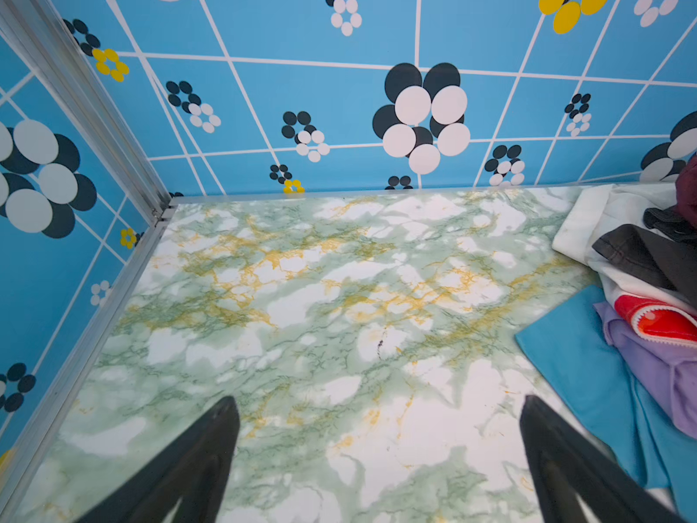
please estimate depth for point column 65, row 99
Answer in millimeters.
405 mm
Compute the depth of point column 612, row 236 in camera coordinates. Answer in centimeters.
32.2 cm
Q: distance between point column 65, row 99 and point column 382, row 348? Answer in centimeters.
50.2 cm
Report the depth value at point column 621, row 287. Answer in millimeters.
305 mm
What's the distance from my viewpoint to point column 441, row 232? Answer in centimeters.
44.1 cm
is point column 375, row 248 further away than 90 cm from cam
no
